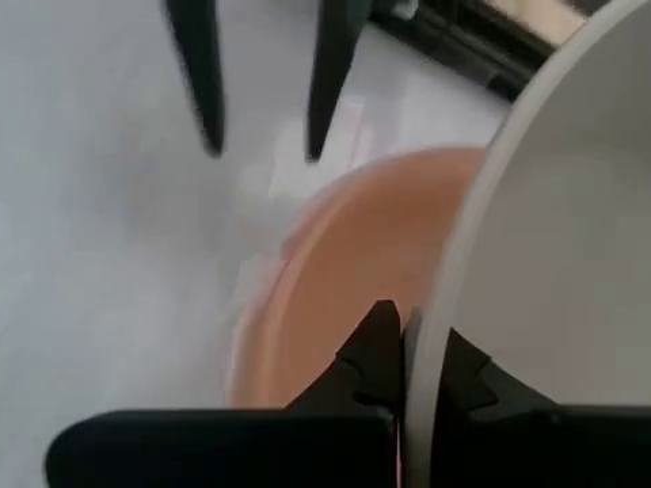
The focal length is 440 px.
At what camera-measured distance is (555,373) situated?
5.07 inches

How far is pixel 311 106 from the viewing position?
0.147 metres

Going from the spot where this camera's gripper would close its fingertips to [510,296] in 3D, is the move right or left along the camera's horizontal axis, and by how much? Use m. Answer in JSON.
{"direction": "right", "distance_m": 0.035}

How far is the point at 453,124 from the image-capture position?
31.4 cm

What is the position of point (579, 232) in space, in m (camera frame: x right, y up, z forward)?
(0.077, 0.004, 0.128)

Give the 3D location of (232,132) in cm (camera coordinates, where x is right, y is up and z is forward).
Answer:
(-5.1, 6.2, 24.6)

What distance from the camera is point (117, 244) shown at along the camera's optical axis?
0.202 m

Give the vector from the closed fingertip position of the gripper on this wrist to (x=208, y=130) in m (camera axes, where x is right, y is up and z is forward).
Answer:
(-0.056, 0.056, 0.037)

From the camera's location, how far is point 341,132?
27.3 cm

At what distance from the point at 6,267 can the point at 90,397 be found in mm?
63

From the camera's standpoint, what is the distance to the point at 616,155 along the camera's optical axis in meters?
0.126

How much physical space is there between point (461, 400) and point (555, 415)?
0.025 m

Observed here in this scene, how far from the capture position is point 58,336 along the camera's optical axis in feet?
0.596

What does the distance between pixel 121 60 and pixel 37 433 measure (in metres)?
0.181

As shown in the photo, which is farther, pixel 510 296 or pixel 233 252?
pixel 233 252

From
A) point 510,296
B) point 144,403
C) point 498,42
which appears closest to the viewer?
point 510,296

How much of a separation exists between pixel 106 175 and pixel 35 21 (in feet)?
0.302

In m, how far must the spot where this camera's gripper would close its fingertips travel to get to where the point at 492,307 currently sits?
0.031

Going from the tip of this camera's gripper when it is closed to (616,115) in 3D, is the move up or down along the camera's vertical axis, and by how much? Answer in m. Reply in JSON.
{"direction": "up", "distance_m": 0.055}

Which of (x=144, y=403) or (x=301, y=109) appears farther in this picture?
(x=301, y=109)

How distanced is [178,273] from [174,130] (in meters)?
0.078

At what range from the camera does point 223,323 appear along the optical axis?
8.11 inches

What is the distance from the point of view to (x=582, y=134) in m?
0.119

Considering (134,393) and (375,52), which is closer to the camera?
(134,393)

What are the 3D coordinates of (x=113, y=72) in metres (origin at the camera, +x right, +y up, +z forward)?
(-0.109, 0.089, 0.233)

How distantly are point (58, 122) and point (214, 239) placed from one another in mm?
89

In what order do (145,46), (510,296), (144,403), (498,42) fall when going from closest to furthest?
(510,296) < (144,403) < (145,46) < (498,42)
